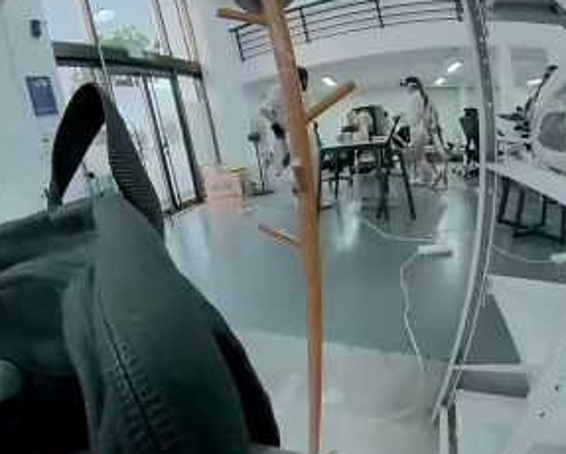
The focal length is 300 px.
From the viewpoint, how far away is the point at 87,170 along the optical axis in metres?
3.029

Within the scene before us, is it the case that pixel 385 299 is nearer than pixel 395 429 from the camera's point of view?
No

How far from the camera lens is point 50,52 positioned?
255.1 centimetres

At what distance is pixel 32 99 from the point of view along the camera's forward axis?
2.341 m

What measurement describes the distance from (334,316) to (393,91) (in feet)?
18.936

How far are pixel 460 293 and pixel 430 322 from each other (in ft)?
1.213

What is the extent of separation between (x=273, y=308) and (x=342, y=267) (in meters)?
0.656

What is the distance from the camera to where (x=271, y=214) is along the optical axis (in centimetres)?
387.0

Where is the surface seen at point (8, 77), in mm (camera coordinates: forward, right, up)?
(2100, -2523, 1692)

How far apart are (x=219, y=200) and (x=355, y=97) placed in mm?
3444

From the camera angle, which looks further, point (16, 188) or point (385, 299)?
point (16, 188)

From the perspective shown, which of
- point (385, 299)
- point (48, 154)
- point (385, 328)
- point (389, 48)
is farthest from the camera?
point (389, 48)

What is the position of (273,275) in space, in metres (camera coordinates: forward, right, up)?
(2.090, -0.061, -0.333)

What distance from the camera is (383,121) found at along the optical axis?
15.529 feet

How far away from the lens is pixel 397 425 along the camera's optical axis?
111.2cm

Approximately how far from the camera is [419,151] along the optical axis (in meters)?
2.961

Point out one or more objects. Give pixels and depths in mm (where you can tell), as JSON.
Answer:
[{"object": "coat rack", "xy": [286, 70], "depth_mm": 487}, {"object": "bag", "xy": [152, 378]}]

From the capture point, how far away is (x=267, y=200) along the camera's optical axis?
4.859 m
